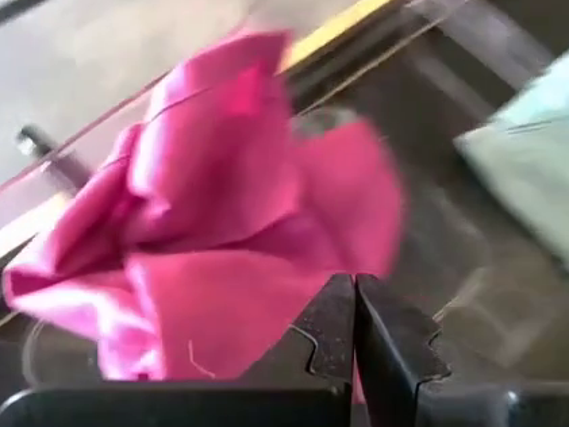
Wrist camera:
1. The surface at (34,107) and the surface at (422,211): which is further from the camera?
The surface at (34,107)
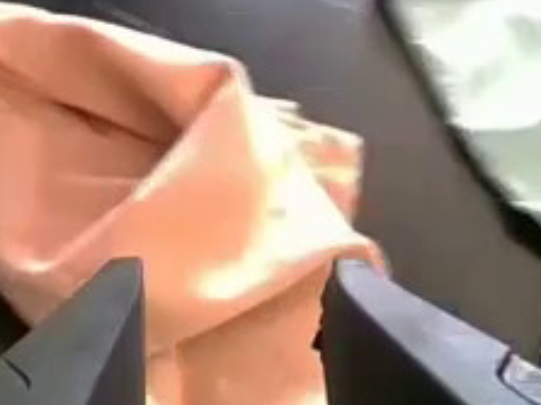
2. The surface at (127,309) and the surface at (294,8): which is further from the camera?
The surface at (294,8)
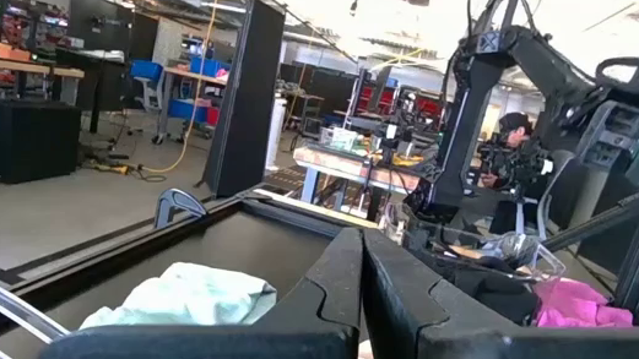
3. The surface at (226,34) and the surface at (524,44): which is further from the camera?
The surface at (226,34)
